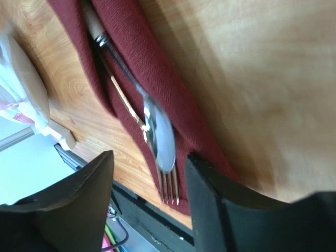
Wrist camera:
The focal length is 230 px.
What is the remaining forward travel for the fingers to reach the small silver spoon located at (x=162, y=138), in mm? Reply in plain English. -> Counting only the direction the gripper points, the small silver spoon located at (x=162, y=138) is ahead of the jaw tips by 6 mm.
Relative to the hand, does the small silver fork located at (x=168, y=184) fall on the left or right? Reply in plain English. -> To line up with the small silver fork located at (x=168, y=184), the gripper must shift right.
